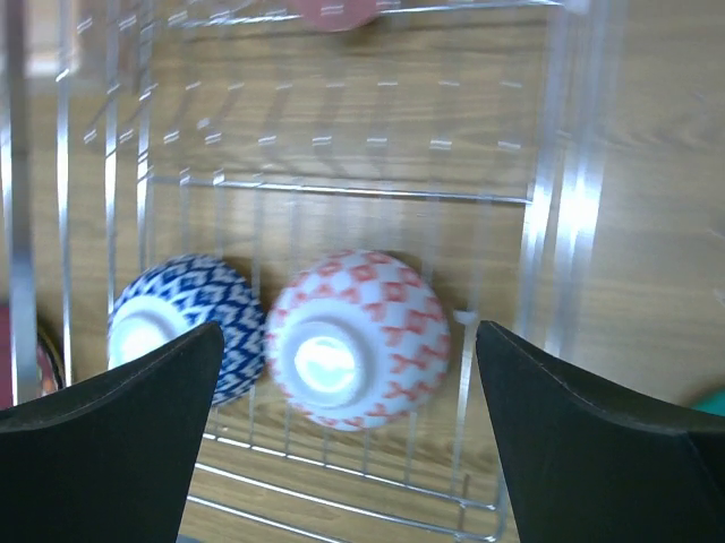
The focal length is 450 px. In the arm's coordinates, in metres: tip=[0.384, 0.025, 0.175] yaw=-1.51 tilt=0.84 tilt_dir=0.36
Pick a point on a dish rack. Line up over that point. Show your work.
Dish rack: pixel (426, 135)
Where the gripper would land: (418, 292)
Offset right in the image ≈ -0.003 m
Offset up in the image ≈ 0.100 m
Image right, in the arm's axes = (cos(yaw), sin(yaw)) = (cos(-1.51), sin(-1.51)) = (0.061, -0.998)
Image up, in the arm's axes = (-sin(yaw), cos(yaw)) = (0.998, 0.061)
Move = offset right · image right + offset up · image up = -0.003 · (0.061, -0.998) + 0.100 · (0.998, 0.061) = (0.100, 0.009) m
Target = tip + move = (0.384, 0.025) + (0.100, 0.009) = (0.484, 0.034) m
Length of the move = √(0.100² + 0.009²) = 0.100 m
Lined up to begin with (within 0.02 m)? 0.100 ≥ 0.02, so no
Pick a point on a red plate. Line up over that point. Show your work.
Red plate: pixel (331, 16)
Where the gripper would land: (418, 292)
Offset right in the image ≈ -0.049 m
Offset up in the image ≈ 0.162 m
Image right, in the arm's axes = (cos(yaw), sin(yaw)) = (cos(-1.51), sin(-1.51)) = (0.061, -0.998)
Image up, in the arm's axes = (-sin(yaw), cos(yaw)) = (0.998, 0.061)
Move = offset right · image right + offset up · image up = -0.049 · (0.061, -0.998) + 0.162 · (0.998, 0.061) = (0.159, 0.059) m
Target = tip + move = (0.384, 0.025) + (0.159, 0.059) = (0.543, 0.084) m
Length of the move = √(0.159² + 0.059²) = 0.170 m
Lined up to begin with (within 0.02 m)? 0.170 ≥ 0.02, so no
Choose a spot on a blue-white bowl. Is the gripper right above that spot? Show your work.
Blue-white bowl: pixel (189, 291)
Where the gripper would land: (418, 292)
Offset right in the image ≈ -0.145 m
Offset up in the image ≈ 0.000 m
Image right, in the arm's axes = (cos(yaw), sin(yaw)) = (cos(-1.51), sin(-1.51)) = (0.061, -0.998)
Image up, in the arm's axes = (-sin(yaw), cos(yaw)) = (0.998, 0.061)
Move = offset right · image right + offset up · image up = -0.145 · (0.061, -0.998) + 0.000 · (0.998, 0.061) = (-0.009, 0.145) m
Target = tip + move = (0.384, 0.025) + (-0.009, 0.145) = (0.375, 0.170) m
Length of the move = √((-0.009)² + 0.145²) = 0.145 m
Lined up (within 0.02 m)? 0.145 ≥ 0.02, so no
